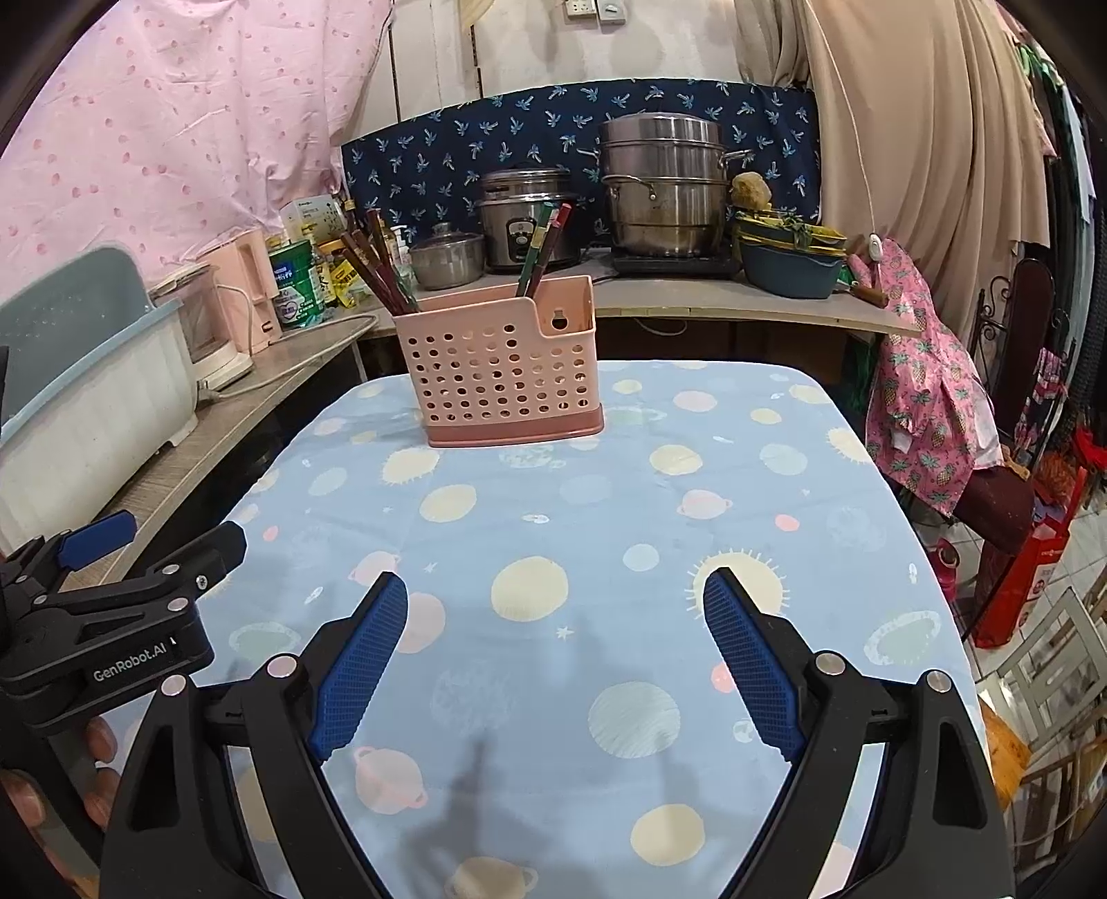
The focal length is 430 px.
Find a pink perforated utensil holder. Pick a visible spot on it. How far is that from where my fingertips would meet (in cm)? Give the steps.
Where the fingertips would meet: at (560, 582), depth ≈ 12.9 cm
Pink perforated utensil holder: at (501, 366), depth ≈ 38.3 cm
Ahead = object depth − fingertip depth = 38.3 − 12.9 = 25.4 cm
Right of the fingertips ≈ -5.1 cm
Down from the fingertips ≈ -12.5 cm
Distance = √(ahead² + right² + down²) = √(25.4² + (-5.1)² + (-12.5)²) = 28.8 cm
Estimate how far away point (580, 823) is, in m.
0.152
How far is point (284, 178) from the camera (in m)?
0.804
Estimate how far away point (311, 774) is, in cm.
4.1
